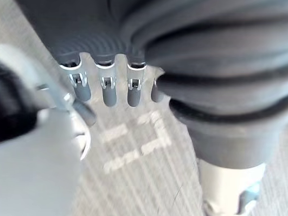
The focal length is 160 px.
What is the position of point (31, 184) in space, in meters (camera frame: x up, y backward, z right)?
(-0.061, -0.129, -0.089)

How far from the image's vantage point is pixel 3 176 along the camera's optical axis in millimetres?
108

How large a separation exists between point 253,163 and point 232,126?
0.030 meters

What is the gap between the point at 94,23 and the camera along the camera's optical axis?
2.88 inches

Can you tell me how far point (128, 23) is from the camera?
0.064 m

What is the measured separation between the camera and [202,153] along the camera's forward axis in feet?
0.286

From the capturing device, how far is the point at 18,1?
0.234 ft

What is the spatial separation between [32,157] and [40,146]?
0.054 ft

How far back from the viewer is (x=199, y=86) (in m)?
0.064

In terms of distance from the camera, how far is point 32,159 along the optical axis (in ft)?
0.453

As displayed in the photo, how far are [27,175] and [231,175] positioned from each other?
145mm

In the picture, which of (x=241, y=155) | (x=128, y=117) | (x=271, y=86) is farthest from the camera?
(x=128, y=117)

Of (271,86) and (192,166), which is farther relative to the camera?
(192,166)

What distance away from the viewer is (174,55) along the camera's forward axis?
62mm

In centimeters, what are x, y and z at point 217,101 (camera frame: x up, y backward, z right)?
(0.2, -6.3, 2.8)

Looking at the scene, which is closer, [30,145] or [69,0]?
[69,0]

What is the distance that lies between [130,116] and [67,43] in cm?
55.5

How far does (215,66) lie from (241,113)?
0.074 ft

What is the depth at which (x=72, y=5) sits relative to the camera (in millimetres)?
68

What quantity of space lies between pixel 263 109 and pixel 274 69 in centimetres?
1.6

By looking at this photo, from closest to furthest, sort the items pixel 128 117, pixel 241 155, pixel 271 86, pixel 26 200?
pixel 271 86 < pixel 241 155 < pixel 26 200 < pixel 128 117

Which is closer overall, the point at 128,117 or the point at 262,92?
the point at 262,92

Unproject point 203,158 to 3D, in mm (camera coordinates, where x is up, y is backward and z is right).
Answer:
(-28, -91, 33)
